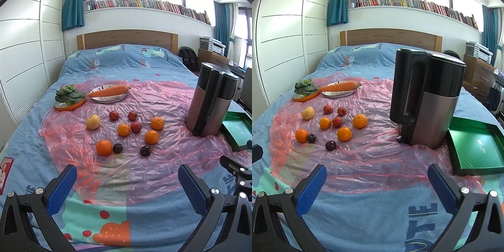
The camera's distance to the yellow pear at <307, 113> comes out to 0.380 meters.
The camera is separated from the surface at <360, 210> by 0.177 meters.
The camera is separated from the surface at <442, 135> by 0.280 meters.
